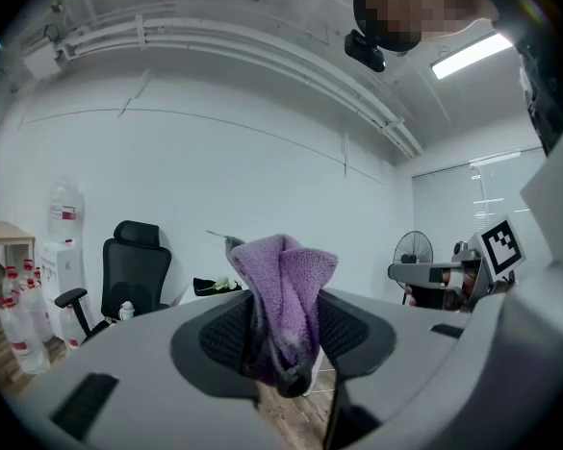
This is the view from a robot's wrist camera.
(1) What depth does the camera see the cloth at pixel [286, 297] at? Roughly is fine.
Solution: ~93mm
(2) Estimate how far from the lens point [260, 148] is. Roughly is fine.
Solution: ~1228mm
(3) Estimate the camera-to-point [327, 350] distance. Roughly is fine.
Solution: ~82mm
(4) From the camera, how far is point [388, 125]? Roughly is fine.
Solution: ~1368mm
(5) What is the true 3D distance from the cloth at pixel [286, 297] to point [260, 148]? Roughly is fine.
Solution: ~1377mm
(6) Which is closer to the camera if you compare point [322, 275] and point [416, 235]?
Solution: point [322, 275]
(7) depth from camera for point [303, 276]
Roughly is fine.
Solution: ~99mm
